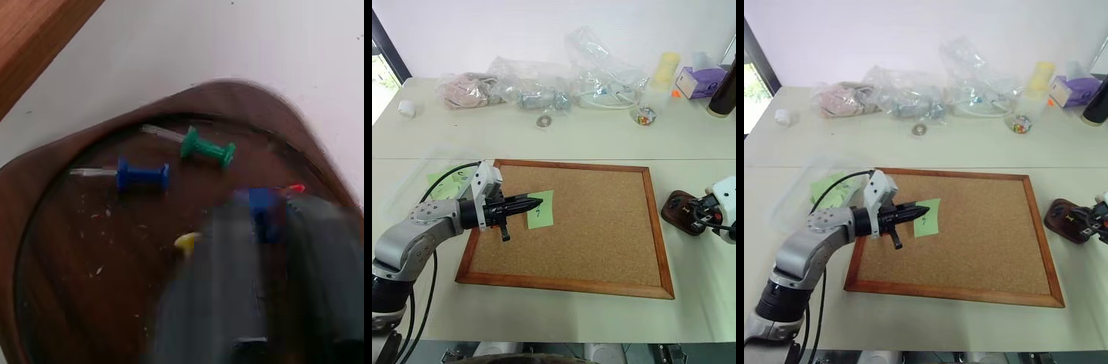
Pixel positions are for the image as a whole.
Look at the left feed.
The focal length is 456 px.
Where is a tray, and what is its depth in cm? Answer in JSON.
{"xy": [87, 280], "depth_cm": 11.0}
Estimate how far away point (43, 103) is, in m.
0.13
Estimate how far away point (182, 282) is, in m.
0.07
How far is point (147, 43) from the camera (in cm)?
14.1
